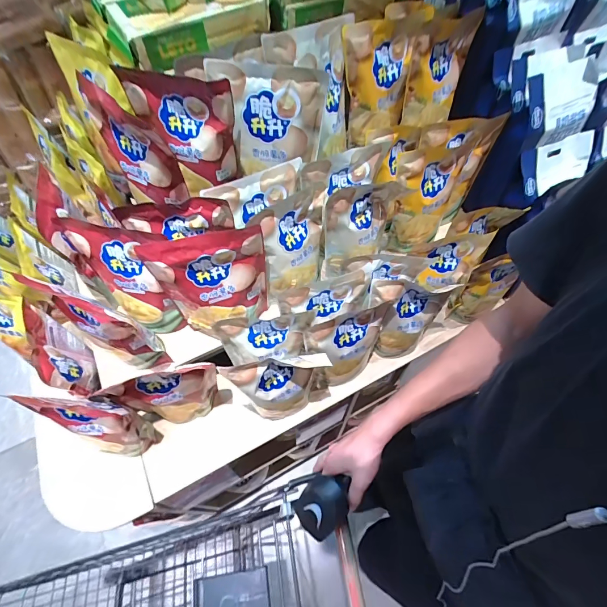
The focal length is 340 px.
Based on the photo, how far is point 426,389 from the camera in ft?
1.583

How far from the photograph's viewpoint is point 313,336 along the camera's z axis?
2.107 ft

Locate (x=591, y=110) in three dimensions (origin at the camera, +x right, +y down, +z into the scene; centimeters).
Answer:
(71.3, -47.7, 84.8)

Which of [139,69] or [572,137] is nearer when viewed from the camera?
[139,69]

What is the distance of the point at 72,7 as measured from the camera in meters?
0.719

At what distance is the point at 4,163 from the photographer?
89.0 centimetres

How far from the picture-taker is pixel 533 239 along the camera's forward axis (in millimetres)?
332

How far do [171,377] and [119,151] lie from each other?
418 mm

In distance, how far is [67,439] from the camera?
2.532 ft

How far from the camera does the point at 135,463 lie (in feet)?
2.456

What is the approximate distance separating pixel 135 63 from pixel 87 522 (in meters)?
0.869

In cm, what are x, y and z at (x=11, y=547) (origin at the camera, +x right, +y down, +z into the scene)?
(-105.4, 88.0, 123.9)

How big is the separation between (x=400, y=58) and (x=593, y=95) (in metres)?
0.481

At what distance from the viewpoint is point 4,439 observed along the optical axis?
1.513m

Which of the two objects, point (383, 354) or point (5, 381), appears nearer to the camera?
point (383, 354)

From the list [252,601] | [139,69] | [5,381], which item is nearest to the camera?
[139,69]

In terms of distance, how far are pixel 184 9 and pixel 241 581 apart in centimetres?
110.3

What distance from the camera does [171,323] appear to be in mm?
749

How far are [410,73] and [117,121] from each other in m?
0.630

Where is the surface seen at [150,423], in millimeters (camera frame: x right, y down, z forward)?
(-344, 270, 772)

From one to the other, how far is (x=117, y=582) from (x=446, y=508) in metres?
0.895

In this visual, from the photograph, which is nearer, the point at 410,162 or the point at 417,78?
the point at 410,162

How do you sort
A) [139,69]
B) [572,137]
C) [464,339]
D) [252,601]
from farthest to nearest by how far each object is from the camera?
[572,137]
[252,601]
[139,69]
[464,339]
